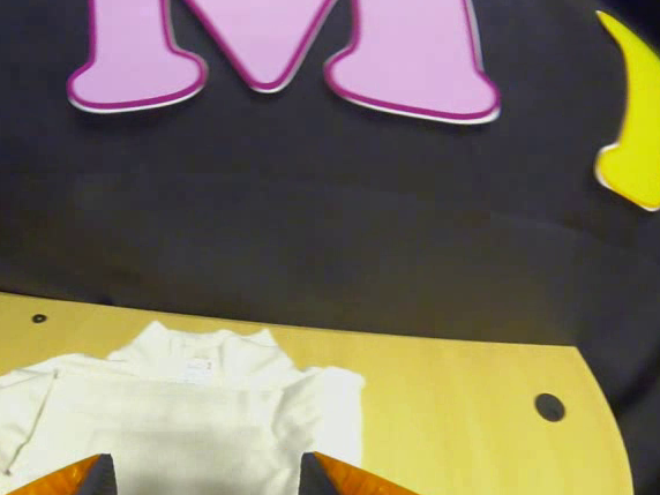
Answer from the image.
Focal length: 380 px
How much extra distance from the camera does the desk at column 472, row 420 have compared with pixel column 121, row 413? No need to be exact.
Answer: 3 inches
Pixel column 87, row 132 vs pixel column 417, row 188: is the first one nearer the camera?
Answer: yes
Need depth of pixel column 486, row 237 from the camera. No need to be exact.
Answer: 16 inches
How far back from the lens is pixel column 127, row 140? No need to be exact.
Answer: 11 inches
Do you think pixel column 445, row 285 or pixel column 334, row 100 is closer to the camera?
Answer: pixel column 334, row 100
